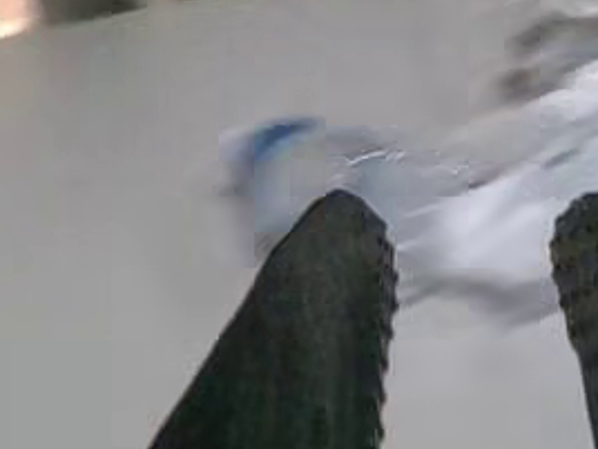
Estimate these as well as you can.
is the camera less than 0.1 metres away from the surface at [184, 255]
nope
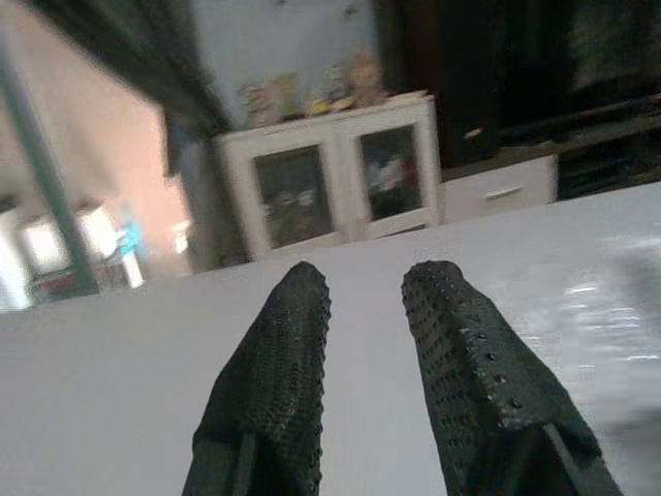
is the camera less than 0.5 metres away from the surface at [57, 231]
nope
